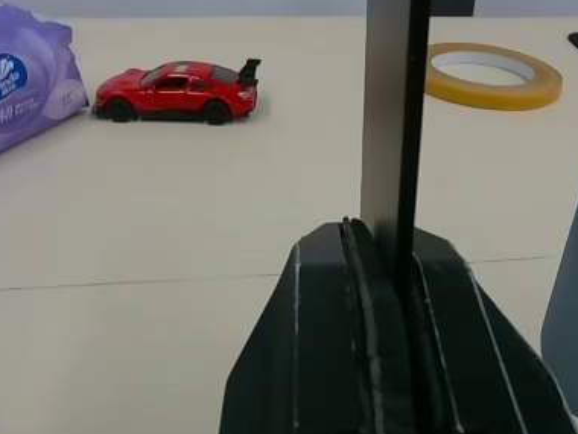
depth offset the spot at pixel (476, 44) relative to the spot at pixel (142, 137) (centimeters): 13.3
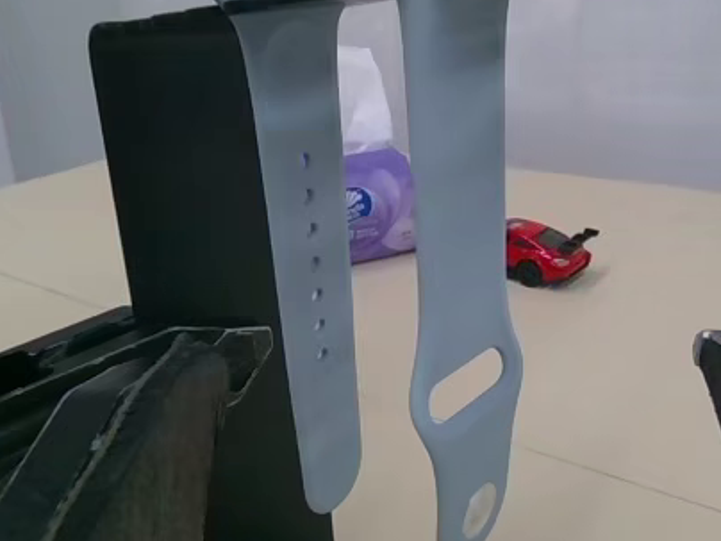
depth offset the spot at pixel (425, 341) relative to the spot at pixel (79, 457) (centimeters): 6.6
